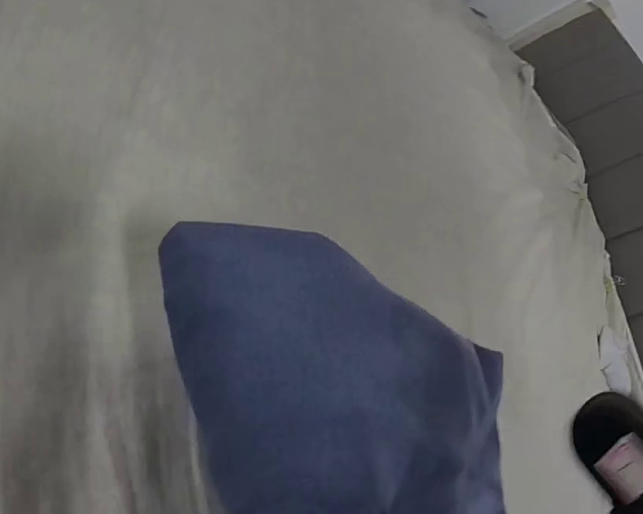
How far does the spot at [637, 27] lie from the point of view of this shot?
1.064m.
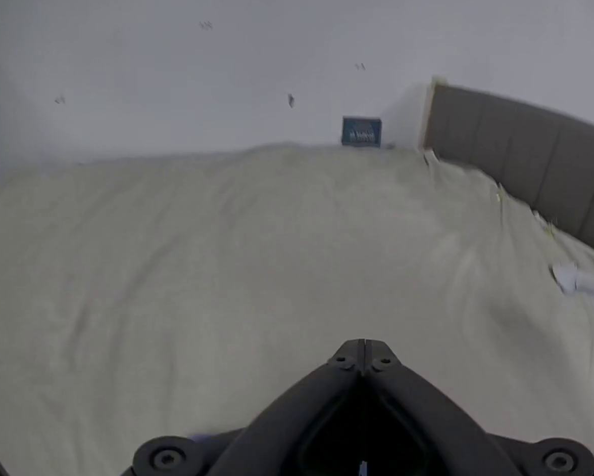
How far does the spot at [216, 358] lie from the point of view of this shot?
0.323m.
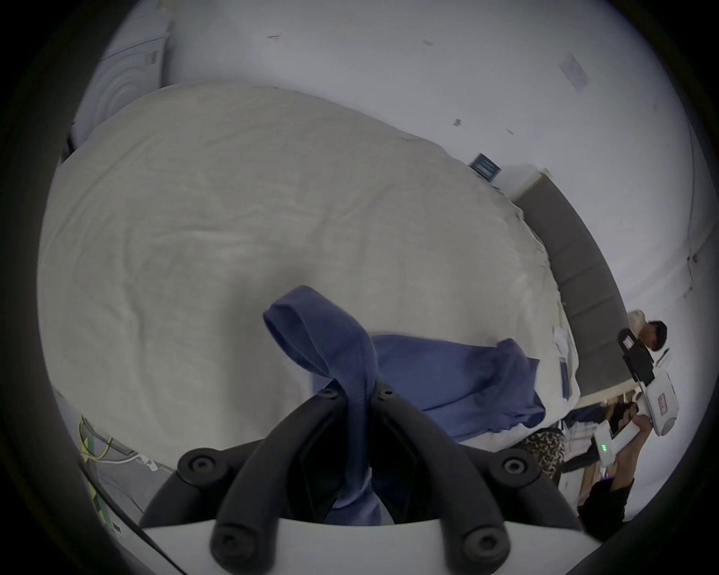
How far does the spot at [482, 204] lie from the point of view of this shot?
0.692m.
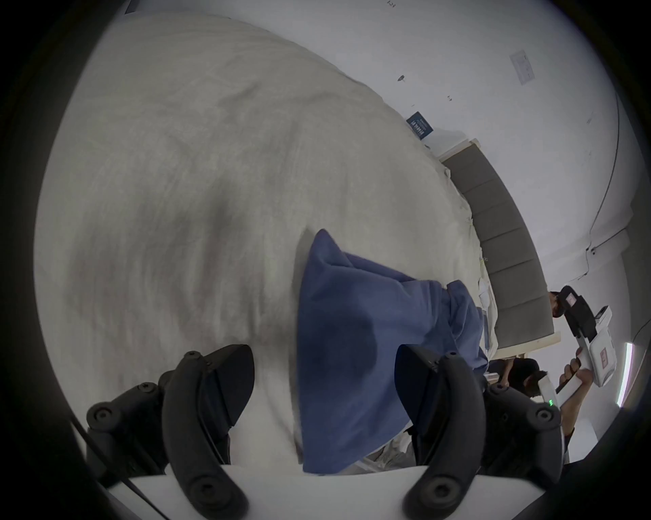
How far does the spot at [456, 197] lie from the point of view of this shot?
0.787m.
